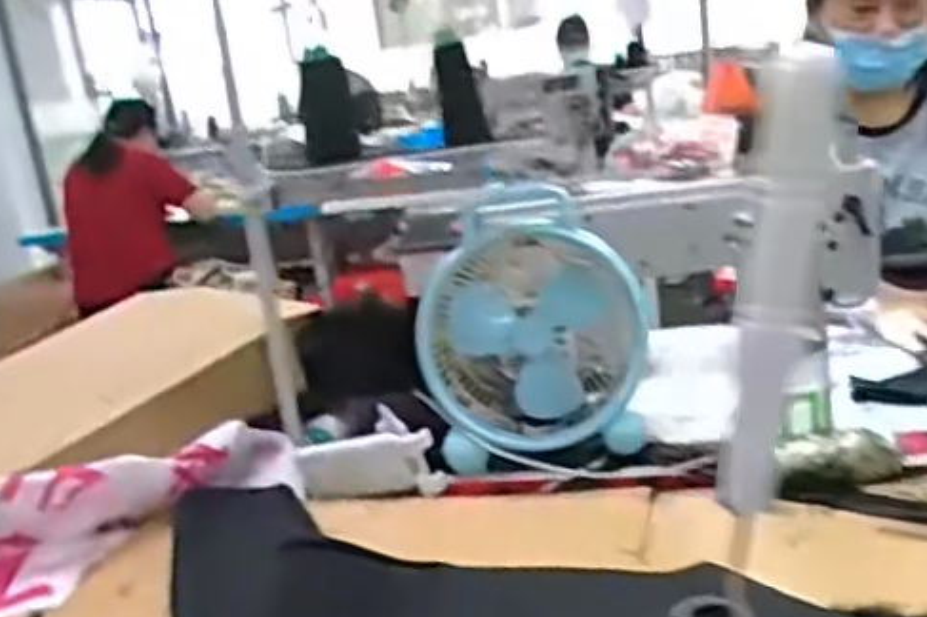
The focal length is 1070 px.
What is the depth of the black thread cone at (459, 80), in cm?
95.3
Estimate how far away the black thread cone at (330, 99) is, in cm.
100.9
